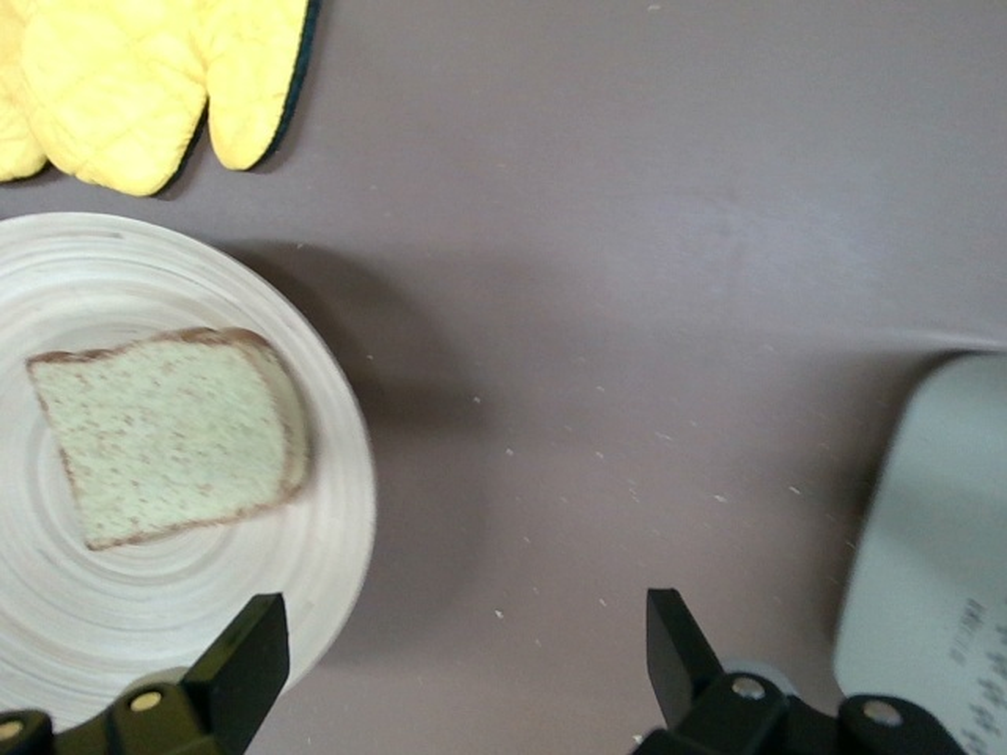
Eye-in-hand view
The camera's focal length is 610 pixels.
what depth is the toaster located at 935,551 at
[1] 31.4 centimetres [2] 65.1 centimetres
1
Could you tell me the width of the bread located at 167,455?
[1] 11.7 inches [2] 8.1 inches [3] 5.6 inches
3
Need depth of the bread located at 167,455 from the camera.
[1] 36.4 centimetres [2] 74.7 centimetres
1
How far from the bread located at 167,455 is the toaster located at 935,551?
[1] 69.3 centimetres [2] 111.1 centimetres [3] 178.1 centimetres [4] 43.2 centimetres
4
